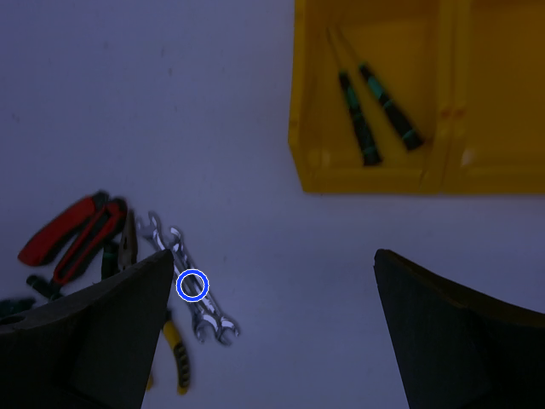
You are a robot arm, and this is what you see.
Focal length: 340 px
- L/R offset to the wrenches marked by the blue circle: 93 millimetres left
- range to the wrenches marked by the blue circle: 379 millimetres
